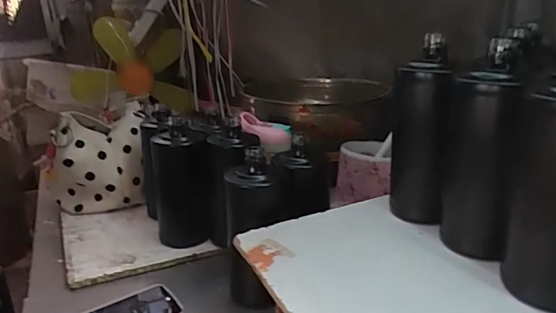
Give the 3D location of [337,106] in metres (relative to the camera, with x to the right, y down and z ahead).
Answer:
(0.104, -0.086, 0.785)

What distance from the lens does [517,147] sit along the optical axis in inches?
14.68

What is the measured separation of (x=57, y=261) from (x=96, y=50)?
1.21 metres

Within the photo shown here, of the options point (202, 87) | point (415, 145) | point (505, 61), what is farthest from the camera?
point (202, 87)

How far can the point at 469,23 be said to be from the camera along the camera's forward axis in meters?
0.90

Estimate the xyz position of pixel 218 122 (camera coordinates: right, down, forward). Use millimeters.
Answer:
(-93, -54, 702)

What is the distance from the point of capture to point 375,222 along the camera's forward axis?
0.49m

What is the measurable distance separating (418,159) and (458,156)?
0.198 ft

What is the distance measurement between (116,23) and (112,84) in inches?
7.44

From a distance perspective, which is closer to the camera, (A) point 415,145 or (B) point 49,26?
(A) point 415,145

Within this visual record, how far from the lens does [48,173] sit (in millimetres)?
784

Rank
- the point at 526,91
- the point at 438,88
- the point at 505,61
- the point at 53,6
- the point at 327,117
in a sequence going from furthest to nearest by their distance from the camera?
the point at 53,6 → the point at 327,117 → the point at 438,88 → the point at 505,61 → the point at 526,91

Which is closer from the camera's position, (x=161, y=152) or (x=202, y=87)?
(x=161, y=152)

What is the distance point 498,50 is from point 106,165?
0.61 m

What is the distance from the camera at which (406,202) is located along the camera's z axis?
516 millimetres

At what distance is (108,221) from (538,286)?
25.16 inches

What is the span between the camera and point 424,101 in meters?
0.45

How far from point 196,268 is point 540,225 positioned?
1.491 ft

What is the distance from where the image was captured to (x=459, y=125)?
42.5 centimetres

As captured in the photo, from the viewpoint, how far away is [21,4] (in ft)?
6.15

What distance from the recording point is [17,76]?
1.88m

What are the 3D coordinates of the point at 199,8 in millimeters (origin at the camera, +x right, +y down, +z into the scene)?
(-178, -332, 1012)

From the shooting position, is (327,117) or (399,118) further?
(327,117)
